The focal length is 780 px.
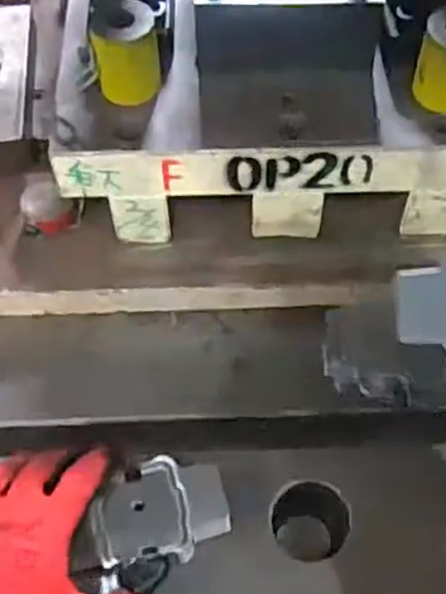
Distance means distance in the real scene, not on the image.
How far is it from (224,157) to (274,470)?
211 millimetres

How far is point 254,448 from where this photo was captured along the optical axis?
0.52 meters

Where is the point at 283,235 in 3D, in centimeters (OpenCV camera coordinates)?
(4.6, -4.6, 58.5)

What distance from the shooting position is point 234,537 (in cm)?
50.4

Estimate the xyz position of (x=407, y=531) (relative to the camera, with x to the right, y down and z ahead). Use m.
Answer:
(0.122, 0.154, 0.511)

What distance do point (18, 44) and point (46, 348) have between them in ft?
0.86

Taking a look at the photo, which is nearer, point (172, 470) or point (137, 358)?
point (172, 470)

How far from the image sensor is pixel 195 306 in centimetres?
57.3

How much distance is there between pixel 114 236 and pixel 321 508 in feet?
0.81

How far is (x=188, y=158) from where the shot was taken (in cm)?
51.2

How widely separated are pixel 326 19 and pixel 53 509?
1.665ft

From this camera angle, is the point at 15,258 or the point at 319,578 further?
the point at 15,258

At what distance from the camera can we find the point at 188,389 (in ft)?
1.89

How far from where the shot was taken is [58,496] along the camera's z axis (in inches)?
17.35

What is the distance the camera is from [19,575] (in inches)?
15.88

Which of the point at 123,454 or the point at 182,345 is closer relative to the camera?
the point at 123,454

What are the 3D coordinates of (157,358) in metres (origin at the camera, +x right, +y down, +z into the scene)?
(-0.048, 0.046, 0.586)

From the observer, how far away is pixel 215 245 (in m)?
0.58

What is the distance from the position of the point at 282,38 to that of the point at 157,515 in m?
0.45

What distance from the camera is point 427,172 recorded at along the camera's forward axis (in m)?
0.53

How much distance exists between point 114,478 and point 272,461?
0.10m
